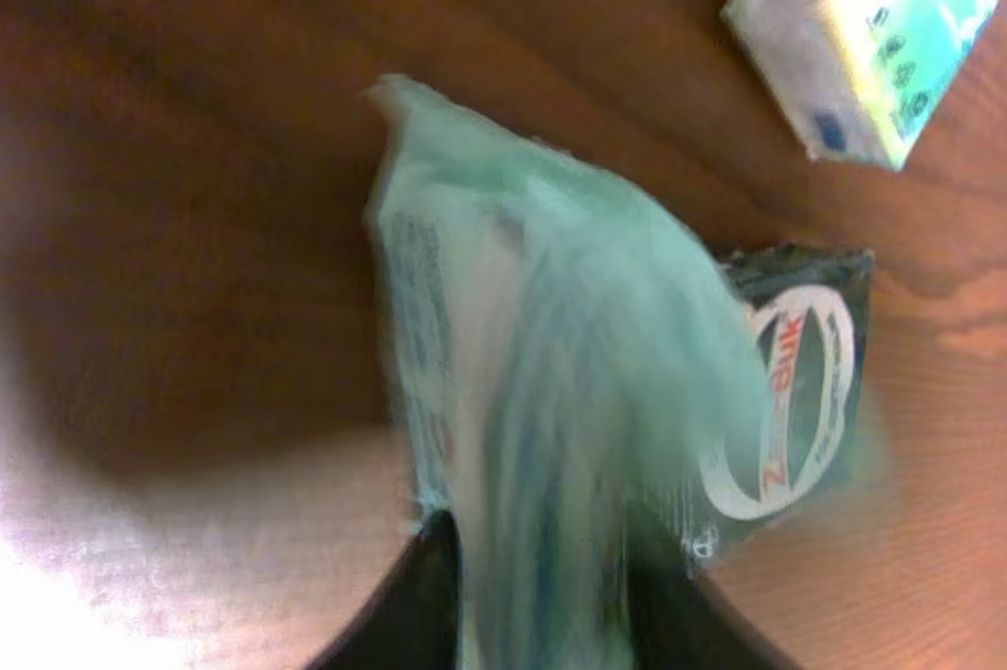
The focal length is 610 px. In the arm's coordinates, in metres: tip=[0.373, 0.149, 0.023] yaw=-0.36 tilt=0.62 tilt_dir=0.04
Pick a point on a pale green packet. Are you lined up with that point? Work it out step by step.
Pale green packet: pixel (857, 57)
Going straight down, the gripper lands at: (440, 485)
Offset right in the picture ≈ 0.074 m
Offset up in the picture ≈ 0.082 m
Picture right, in the arm's axes = (cos(yaw), sin(yaw)) = (cos(-0.36), sin(-0.36)) = (0.936, -0.352)
Picture up, in the arm's axes = (-sin(yaw), cos(yaw)) = (0.352, 0.936)
Move = offset right × picture right + offset up × picture up = 0.074 × (0.936, -0.352) + 0.082 × (0.352, 0.936) = (0.098, 0.051) m
New position = tip + move = (0.373, 0.149) + (0.098, 0.051) = (0.471, 0.200) m
Distance to move = √(0.098² + 0.051²) = 0.110 m
Lined up (within 0.02 m)? 0.110 ≥ 0.02, so no
